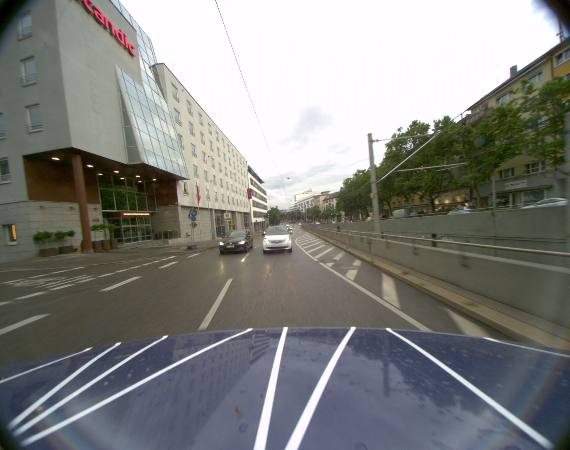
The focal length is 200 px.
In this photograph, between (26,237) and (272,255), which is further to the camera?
(26,237)

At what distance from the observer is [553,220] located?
29.0 feet

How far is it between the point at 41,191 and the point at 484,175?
45973mm

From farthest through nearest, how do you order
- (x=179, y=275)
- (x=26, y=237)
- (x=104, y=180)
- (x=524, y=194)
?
(x=524, y=194) → (x=104, y=180) → (x=26, y=237) → (x=179, y=275)

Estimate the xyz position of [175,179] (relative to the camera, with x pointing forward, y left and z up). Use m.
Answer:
(21.90, 12.09, 5.19)

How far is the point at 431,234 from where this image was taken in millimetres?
16925

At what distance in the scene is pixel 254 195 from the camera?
66.5 meters

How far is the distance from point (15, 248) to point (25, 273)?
24.1 feet

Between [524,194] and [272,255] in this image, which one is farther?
[524,194]

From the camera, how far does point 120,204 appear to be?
5257 centimetres

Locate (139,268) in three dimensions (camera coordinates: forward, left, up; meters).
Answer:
(9.10, 6.66, -1.89)

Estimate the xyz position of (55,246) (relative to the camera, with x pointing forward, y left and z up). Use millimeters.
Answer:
(13627, 15715, -1334)

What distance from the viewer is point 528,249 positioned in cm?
989

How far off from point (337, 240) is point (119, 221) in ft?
72.3

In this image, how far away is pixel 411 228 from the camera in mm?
19698

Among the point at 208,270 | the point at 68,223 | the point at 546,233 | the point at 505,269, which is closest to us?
the point at 208,270

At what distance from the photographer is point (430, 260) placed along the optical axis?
4.60m

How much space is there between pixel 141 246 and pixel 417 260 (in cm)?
1989

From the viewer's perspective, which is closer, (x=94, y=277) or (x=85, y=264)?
(x=94, y=277)

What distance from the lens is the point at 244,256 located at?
1152 cm

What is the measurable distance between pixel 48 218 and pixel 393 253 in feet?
67.6

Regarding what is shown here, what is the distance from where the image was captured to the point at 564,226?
27.6 ft

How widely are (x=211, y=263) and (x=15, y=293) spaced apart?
18.9 feet
